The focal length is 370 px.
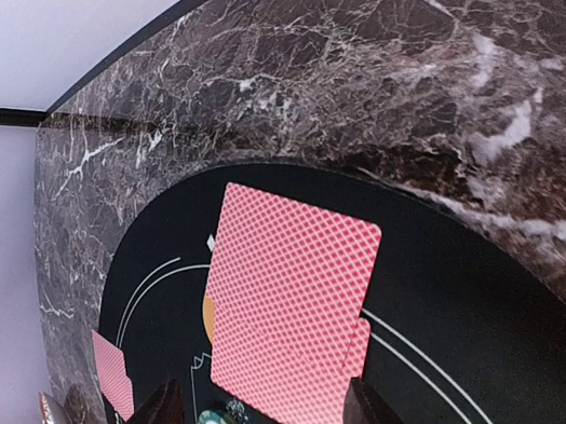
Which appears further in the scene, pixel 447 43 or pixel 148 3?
pixel 148 3

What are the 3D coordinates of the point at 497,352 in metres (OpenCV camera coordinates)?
(0.070, 0.045, 0.100)

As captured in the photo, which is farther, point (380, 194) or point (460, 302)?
point (380, 194)

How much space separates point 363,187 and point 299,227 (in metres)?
0.034

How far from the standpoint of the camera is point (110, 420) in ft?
1.113

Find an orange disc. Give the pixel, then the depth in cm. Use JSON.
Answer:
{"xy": [207, 319], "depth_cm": 19.5}

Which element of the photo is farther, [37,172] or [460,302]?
[37,172]

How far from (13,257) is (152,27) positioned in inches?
23.56

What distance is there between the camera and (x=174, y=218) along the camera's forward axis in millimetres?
223

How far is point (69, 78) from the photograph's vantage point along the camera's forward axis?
1.413ft

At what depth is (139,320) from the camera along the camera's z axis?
0.264 meters

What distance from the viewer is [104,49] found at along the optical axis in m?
0.336

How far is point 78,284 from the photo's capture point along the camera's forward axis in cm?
38.5

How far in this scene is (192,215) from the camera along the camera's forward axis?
210mm

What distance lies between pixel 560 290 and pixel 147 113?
26.7 cm

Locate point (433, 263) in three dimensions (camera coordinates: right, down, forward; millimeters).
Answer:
(51, 17, 117)

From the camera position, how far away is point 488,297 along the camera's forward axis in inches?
4.06

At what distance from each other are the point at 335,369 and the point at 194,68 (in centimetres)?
18.6
